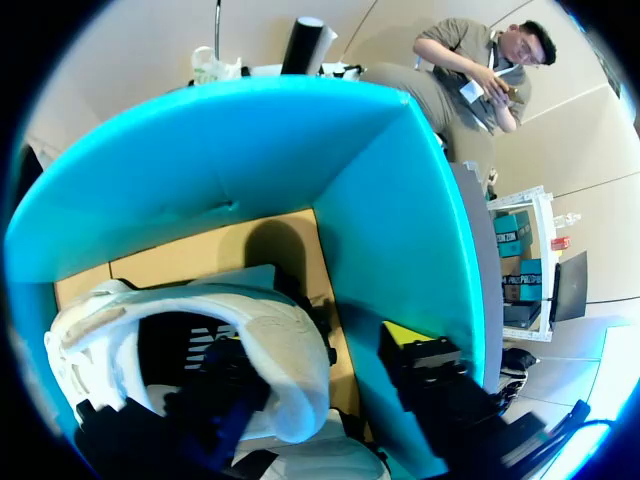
- What's the distance to point (x=319, y=111) from the camera position?
(A) 19.4 cm
(B) 3.1 cm
(C) 10.5 cm
(D) 5.7 cm
- D
- What's the range from the camera to point (x=305, y=176)?
(A) 10.9 cm
(B) 5.2 cm
- A
- depth of point (x=428, y=203)
(A) 2.2 cm
(B) 6.5 cm
(C) 3.8 cm
(D) 11.2 cm
- B
- Is the camera more than 6 cm away from point (x=346, y=148)?
(A) Yes
(B) No
- A
- Tell me which of point (x=479, y=138) and point (x=323, y=214) is more distant from the lens.
(A) point (x=479, y=138)
(B) point (x=323, y=214)
- A
- Can you tell if point (x=327, y=252) is more than 40 cm away from the camera?
(A) No
(B) Yes
- A
- need distance point (x=319, y=111) to point (x=479, y=138)
(A) 98.9 cm
(B) 54.5 cm
- A
